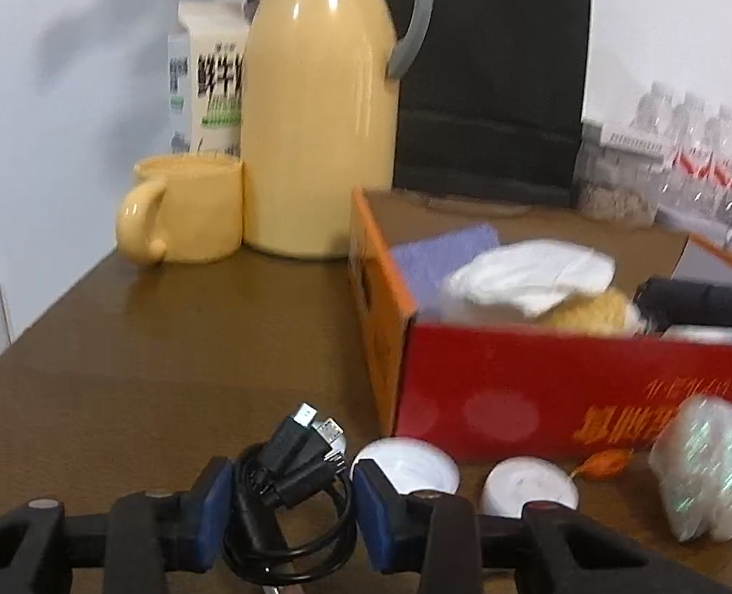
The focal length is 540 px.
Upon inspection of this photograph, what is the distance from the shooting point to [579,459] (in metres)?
0.233

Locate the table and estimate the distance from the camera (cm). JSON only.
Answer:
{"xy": [156, 362], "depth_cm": 28.2}

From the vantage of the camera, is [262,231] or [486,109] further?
[486,109]

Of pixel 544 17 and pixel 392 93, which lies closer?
pixel 392 93

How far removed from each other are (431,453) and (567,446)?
71mm

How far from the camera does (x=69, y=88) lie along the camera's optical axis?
0.622m

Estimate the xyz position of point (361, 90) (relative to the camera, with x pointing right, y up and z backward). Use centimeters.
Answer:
(0.0, 16.8, -41.2)

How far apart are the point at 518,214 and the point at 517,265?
155 mm

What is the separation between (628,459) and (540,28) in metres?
0.471

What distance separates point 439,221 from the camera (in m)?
0.414

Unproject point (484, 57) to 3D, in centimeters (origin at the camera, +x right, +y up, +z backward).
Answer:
(13.4, 26.1, -53.3)

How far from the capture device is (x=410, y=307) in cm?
20.2

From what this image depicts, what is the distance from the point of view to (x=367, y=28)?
15.64 inches

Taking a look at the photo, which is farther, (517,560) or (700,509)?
(700,509)

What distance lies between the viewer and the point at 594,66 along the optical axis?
0.632 metres

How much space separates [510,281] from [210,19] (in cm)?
39.9

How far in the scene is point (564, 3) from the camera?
497 millimetres

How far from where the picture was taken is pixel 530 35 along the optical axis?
0.518 meters
